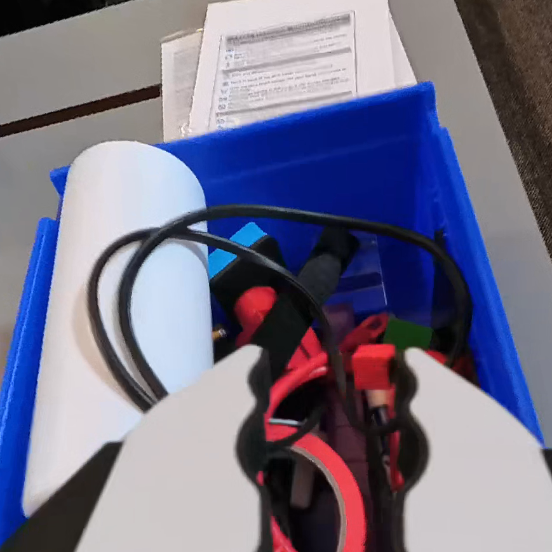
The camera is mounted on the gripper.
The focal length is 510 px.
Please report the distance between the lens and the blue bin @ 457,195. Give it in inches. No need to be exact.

9

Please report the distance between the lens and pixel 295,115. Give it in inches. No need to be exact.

12

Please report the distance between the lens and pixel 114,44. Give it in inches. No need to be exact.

24

